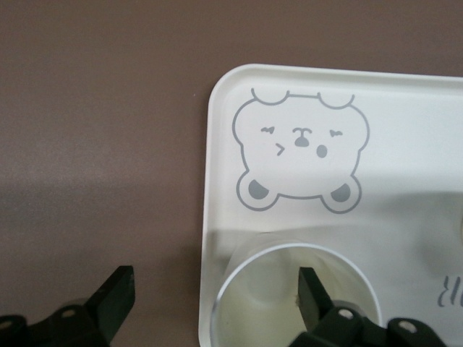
Input: find the forward offset of the cream bear tray at pixel (340, 160) from the fingertips along the gripper's axis
In mm, please. No need to be exact. Reply in plain English.
Output: 53 millimeters.
Input: how much sideways and how much vertical for the gripper to target the cream bear tray at pixel (340, 160)
In mm, please. No need to be exact. Reply in plain English.
Output: Move 90 millimeters to the right and 70 millimeters up to align with the cream bear tray at pixel (340, 160).
